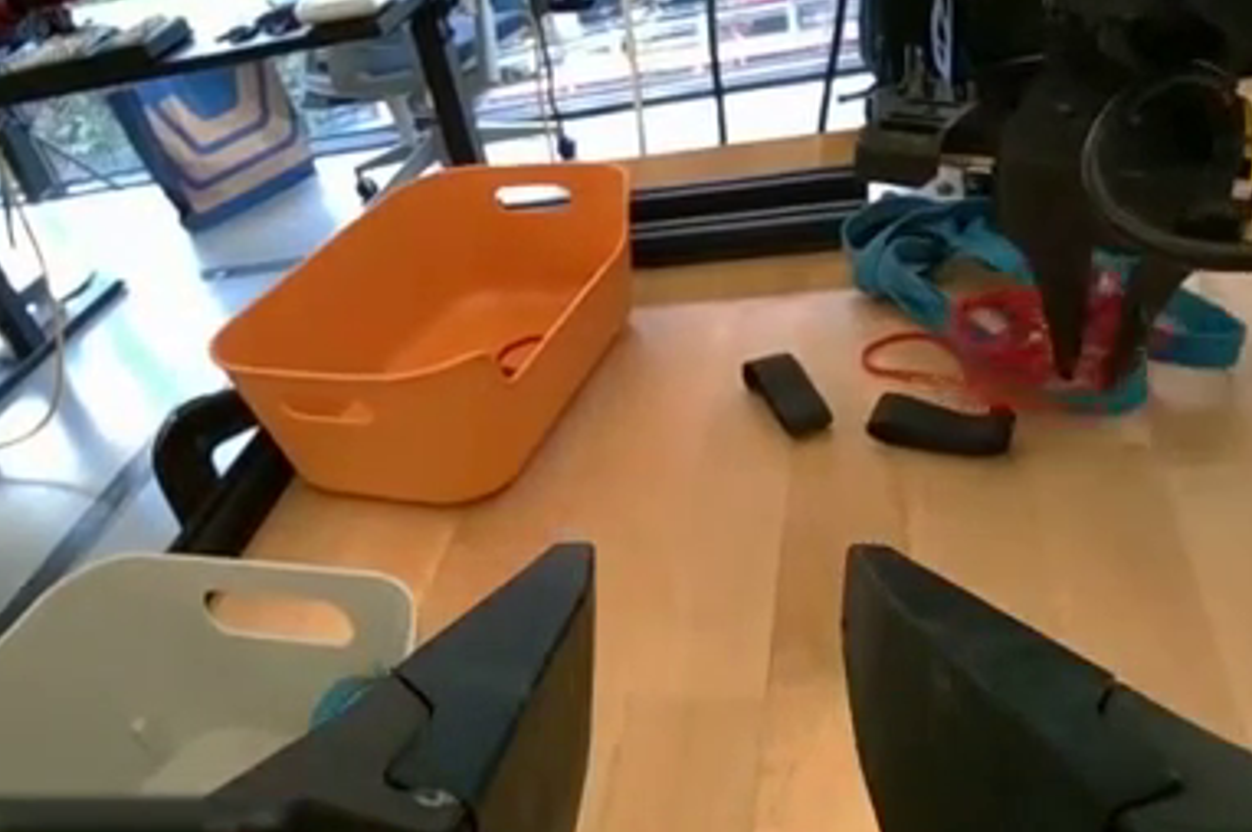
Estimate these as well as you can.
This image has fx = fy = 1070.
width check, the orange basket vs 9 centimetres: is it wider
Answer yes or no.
Yes.

